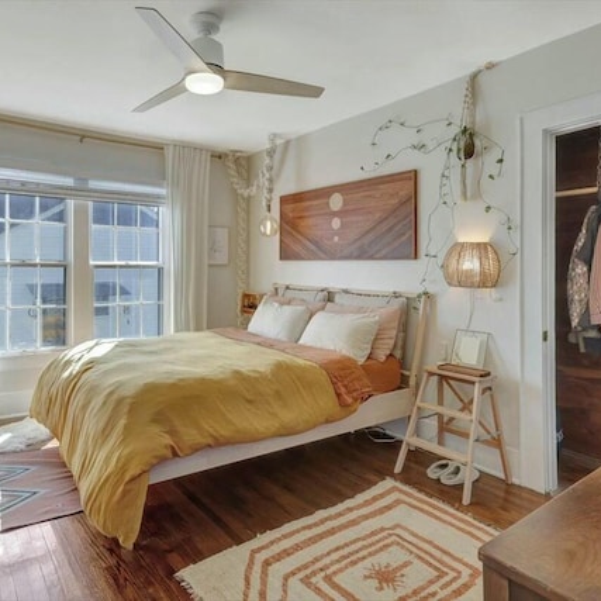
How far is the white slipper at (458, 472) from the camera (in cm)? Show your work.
Edges: (442, 471), (479, 477)
Physical size across the line of sight: about 22.9 cm
Apparent size = sqrt((479 - 442)^2 + (477 - 471)^2) = 37 px
Focal length: about 460 px
Depth = focal length * physical size / apparent size = 460 * 22.9 / 37 = 284.7 cm
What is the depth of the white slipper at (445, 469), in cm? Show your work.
Edges: (426, 470), (459, 466)
Physical size across the line of sight: about 21.6 cm
Apparent size = sqrt((459 - 426)^2 + (470 - 466)^2) = 33 px
Depth = focal length * physical size / apparent size = 460 * 21.6 / 33 = 301.1 cm
